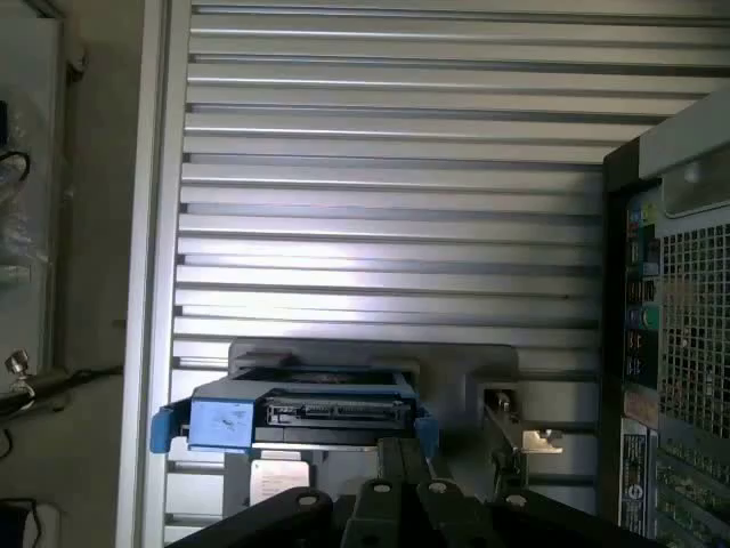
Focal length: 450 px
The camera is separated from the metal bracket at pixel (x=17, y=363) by 1.109 meters.
